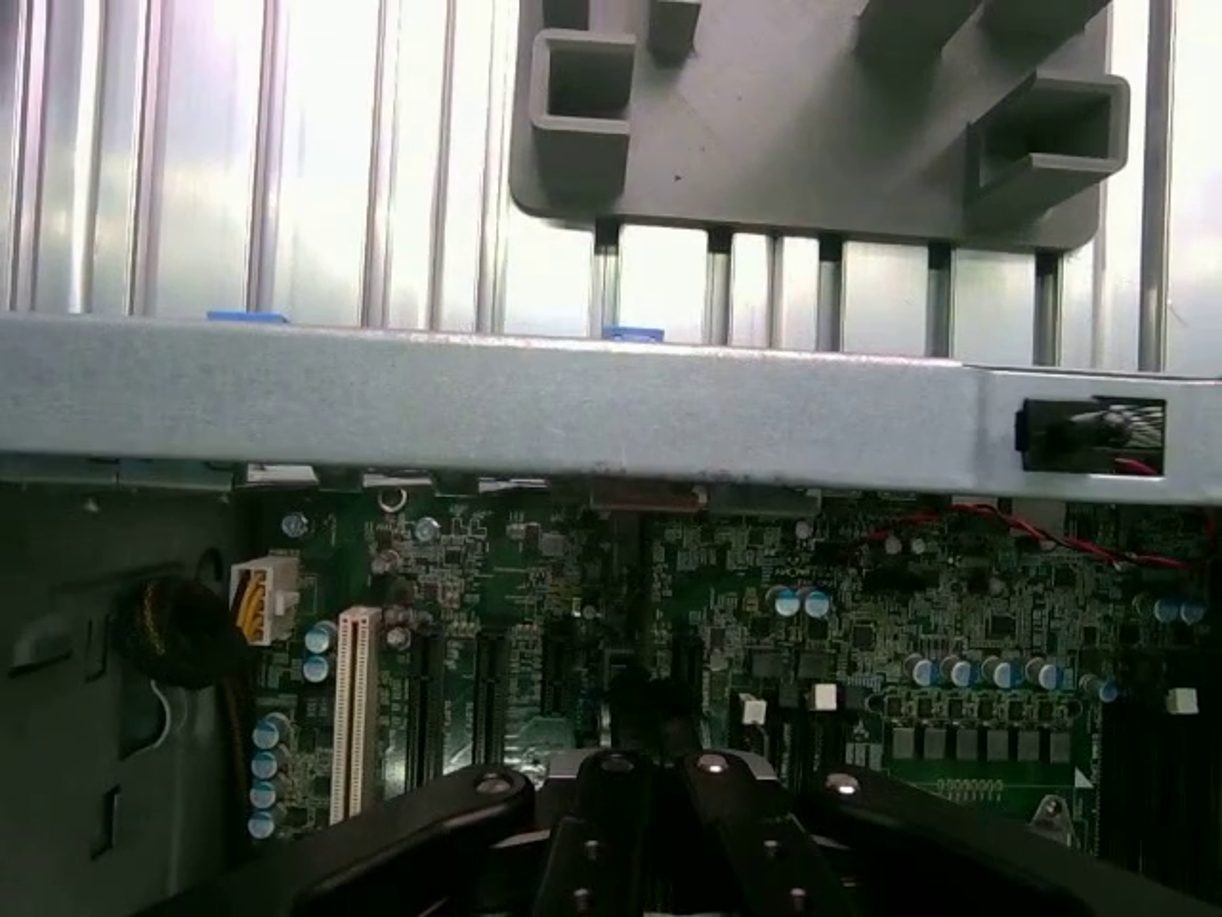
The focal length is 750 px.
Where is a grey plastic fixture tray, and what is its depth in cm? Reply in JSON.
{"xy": [965, 123], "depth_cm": 26.4}
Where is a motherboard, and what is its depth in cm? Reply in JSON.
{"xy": [919, 640], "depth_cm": 24.3}
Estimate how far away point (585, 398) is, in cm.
9.0
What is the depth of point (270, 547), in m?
0.236
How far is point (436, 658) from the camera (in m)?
0.236
